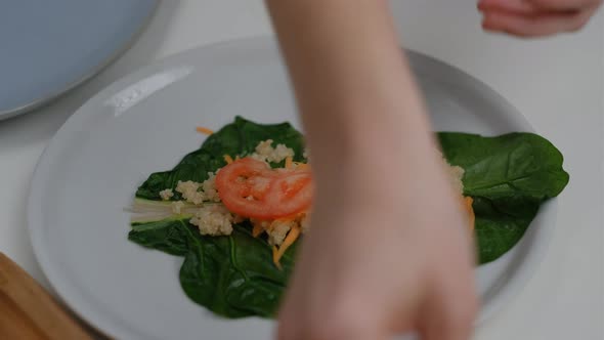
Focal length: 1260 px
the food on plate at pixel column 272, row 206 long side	22.3 centimetres.
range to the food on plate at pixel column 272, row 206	62.6 centimetres.
